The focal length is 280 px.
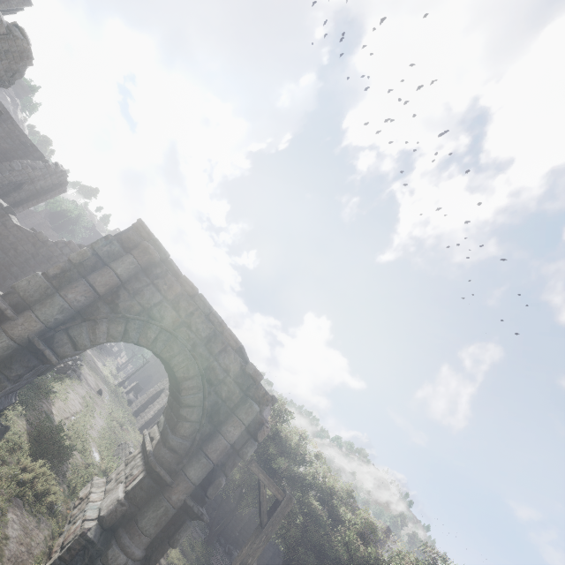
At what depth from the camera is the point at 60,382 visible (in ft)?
47.5

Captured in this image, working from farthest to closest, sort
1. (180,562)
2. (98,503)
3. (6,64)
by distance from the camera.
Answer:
1. (6,64)
2. (180,562)
3. (98,503)

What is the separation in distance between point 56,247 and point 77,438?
10.5 metres

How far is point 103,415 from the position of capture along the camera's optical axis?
17.4 metres

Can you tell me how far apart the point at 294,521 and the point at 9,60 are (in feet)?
93.3

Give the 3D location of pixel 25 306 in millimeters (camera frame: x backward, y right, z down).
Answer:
(-6809, -6202, 585)

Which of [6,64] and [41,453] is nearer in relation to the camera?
[41,453]

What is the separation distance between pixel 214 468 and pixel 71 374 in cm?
1650

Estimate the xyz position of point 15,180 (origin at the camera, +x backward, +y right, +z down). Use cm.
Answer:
(-1995, -1886, -720)

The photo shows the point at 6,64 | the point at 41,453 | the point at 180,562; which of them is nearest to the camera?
the point at 41,453

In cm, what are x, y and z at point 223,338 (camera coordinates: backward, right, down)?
(-895, -186, 178)

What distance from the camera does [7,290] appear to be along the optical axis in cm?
1465

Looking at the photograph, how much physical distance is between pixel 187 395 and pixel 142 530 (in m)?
3.08

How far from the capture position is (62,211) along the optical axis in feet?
142

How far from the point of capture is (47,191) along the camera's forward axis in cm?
2359

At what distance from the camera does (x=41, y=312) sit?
6684mm

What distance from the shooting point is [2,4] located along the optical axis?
40.4 meters

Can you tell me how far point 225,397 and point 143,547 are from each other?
3763mm

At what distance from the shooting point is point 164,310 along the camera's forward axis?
8.28 m

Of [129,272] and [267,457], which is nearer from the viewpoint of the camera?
[129,272]

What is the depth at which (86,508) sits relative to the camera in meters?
7.25

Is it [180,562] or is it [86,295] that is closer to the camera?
[86,295]

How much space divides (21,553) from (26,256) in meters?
14.4
